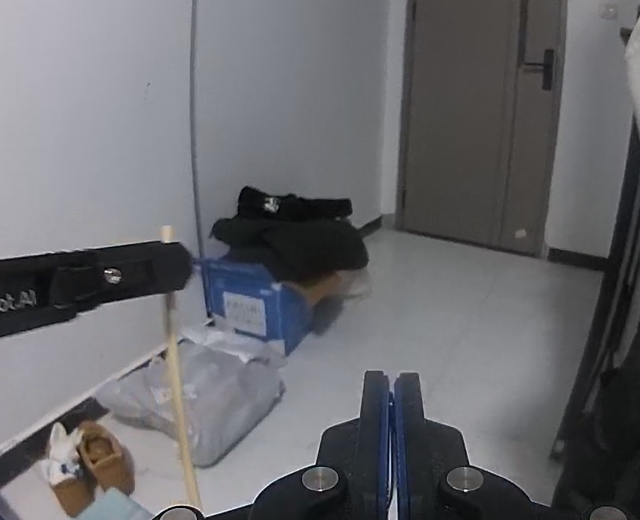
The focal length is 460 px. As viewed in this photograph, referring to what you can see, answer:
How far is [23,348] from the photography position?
3.066 ft

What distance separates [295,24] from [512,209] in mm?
1437

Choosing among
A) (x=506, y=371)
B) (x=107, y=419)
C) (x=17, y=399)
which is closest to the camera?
(x=17, y=399)

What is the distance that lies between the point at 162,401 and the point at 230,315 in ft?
1.526

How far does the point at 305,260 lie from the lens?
4.364 feet

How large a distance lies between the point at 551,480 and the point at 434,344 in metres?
0.677

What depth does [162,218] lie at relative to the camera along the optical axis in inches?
50.40

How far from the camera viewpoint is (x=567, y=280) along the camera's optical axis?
195.4 centimetres

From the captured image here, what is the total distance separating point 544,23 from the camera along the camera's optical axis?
1840mm

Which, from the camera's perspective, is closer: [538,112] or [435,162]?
[538,112]

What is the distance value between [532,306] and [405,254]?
0.739m

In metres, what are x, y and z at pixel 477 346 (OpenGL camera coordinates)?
(0.530, -0.297, -1.484)

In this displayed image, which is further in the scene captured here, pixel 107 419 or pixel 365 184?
pixel 365 184

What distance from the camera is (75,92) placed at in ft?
3.121

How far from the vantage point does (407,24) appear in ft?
7.249

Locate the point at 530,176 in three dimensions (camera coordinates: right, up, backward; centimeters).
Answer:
(106.0, 43.4, -213.9)

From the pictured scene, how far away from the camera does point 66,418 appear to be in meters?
1.042

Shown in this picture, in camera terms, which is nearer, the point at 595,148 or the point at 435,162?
the point at 595,148

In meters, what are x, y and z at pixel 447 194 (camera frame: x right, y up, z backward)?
(0.691, 0.363, -2.437)

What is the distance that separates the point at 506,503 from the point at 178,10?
1.390 metres

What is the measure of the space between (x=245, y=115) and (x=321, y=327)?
2.579ft

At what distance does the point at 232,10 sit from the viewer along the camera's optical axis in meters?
1.322

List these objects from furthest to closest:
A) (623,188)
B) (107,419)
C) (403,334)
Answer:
(403,334)
(107,419)
(623,188)
